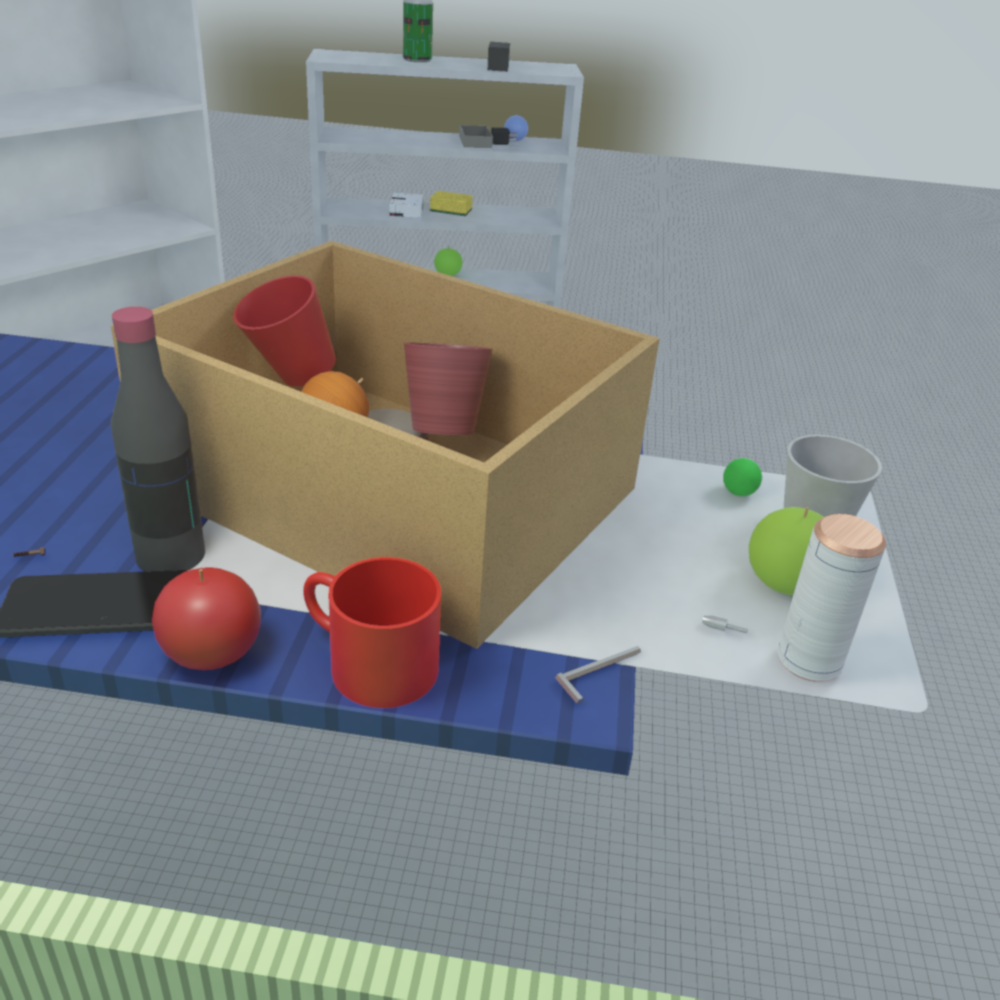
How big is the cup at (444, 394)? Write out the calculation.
Physical size ≈ 8.9 cm
Edge pixels: (442, 434), (448, 344)
Size in the image = √((448 - 442)² + (434 - 344)²) = 90 px
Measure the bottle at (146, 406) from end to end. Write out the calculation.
Physical size ≈ 23.0 cm
Edge pixels: (132, 306), (170, 569)
Size in the image = √((170 - 132)² + (569 - 306)²) = 266 px
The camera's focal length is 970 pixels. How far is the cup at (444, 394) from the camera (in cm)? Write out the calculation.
Depth = focal length × physical size / size in the image = 970 × 8.9 / 90 = 95.9 cm
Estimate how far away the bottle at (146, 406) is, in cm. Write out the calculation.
Depth = focal length × physical size / size in the image = 970 × 23.0 / 266 = 83.9 cm
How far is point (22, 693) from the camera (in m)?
1.680
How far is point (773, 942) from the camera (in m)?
1.379
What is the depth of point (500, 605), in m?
0.804
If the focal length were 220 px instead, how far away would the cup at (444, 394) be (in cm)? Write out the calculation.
Depth = focal length × physical size / size in the image = 220 × 8.9 / 90 = 21.8 cm
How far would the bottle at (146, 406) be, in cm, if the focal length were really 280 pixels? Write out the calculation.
Depth = focal length × physical size / size in the image = 280 × 23.0 / 266 = 24.2 cm
